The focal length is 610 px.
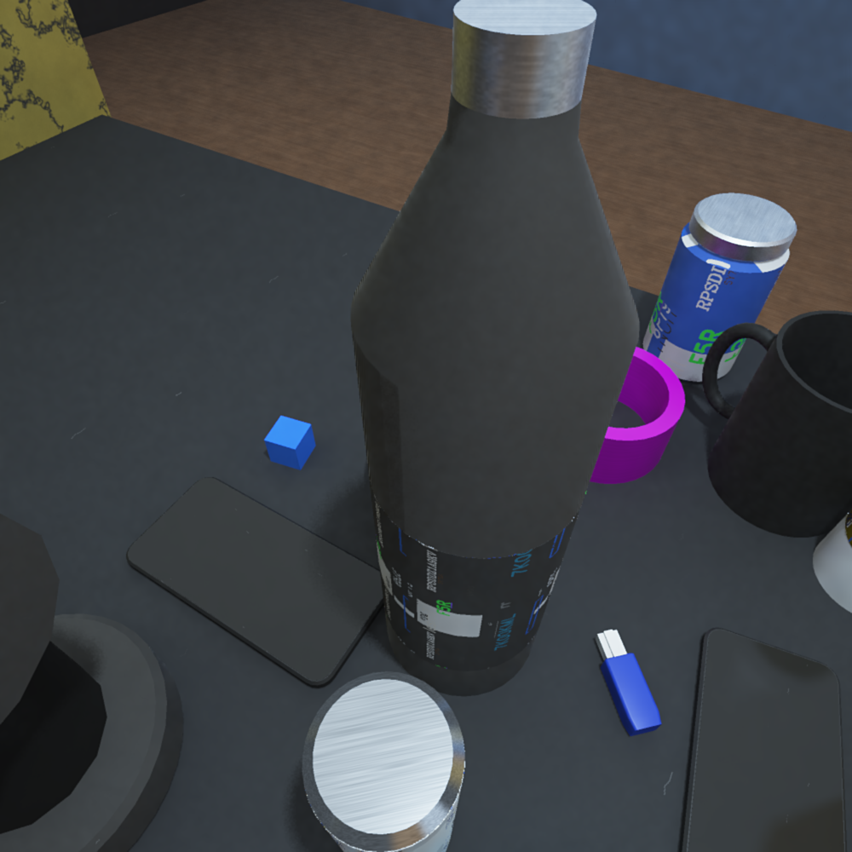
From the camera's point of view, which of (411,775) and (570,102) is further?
(411,775)

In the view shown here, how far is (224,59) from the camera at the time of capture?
291.5 centimetres

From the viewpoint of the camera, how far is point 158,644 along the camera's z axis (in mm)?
356

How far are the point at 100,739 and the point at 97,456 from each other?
21.7 centimetres

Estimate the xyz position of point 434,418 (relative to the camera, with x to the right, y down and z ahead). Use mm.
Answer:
(2, -2, 168)

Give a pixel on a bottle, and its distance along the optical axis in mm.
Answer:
(491,351), 155 mm

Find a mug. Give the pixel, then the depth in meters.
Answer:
[787, 426], 0.351 meters

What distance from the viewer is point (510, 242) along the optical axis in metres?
0.14

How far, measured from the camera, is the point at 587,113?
2.52 metres

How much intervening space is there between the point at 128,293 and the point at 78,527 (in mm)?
255

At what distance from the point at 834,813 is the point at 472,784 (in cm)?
17.3

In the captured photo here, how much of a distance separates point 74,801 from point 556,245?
31.0 cm

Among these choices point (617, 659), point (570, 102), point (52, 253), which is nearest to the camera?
point (570, 102)

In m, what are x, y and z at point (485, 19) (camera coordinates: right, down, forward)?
(0.012, -0.084, 0.126)

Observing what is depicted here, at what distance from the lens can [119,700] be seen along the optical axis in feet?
0.99

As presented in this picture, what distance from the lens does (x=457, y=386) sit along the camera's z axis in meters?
0.16

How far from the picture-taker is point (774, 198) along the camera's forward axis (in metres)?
2.09

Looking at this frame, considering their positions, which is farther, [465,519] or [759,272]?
[759,272]

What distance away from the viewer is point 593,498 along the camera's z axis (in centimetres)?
42.2
